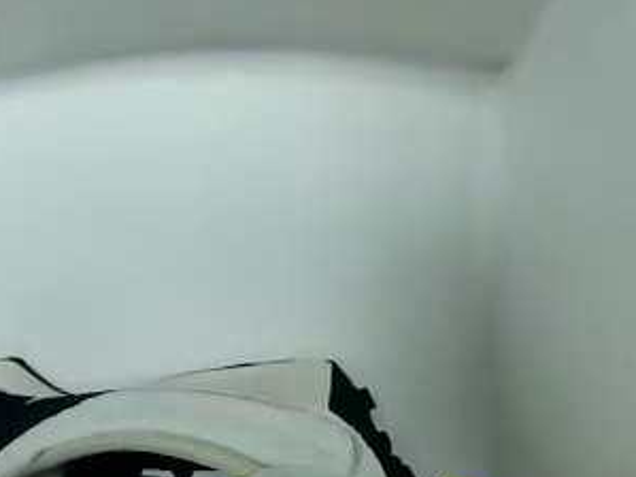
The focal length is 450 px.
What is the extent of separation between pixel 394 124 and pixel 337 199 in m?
0.045

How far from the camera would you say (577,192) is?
0.128m

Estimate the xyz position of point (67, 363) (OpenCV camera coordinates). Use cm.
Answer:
(-11.6, 5.1, 17.6)

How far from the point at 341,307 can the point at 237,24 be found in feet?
0.455

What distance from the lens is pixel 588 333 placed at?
11.3cm

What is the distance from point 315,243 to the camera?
18.6cm

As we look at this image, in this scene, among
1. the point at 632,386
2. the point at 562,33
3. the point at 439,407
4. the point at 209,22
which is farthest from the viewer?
the point at 209,22

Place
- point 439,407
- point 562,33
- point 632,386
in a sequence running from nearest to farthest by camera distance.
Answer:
point 632,386 < point 562,33 < point 439,407

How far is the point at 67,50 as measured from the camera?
0.202 meters

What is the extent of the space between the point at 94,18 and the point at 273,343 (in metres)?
0.177

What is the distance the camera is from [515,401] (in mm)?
152

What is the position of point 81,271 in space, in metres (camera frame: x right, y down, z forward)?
(-0.108, 0.011, 0.186)

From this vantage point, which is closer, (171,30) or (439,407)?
(439,407)

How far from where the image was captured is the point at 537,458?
126 mm

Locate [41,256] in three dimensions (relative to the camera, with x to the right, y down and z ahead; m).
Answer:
(-0.134, 0.003, 0.188)

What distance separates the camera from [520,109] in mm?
181

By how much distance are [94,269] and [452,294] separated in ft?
0.516

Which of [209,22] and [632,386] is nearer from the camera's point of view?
[632,386]

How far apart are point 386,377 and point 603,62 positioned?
142 mm

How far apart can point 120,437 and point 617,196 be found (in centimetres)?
14.3

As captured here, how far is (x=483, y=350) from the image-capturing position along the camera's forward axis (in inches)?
6.83

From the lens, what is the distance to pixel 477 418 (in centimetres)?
16.7

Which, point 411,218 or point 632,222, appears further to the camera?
point 411,218
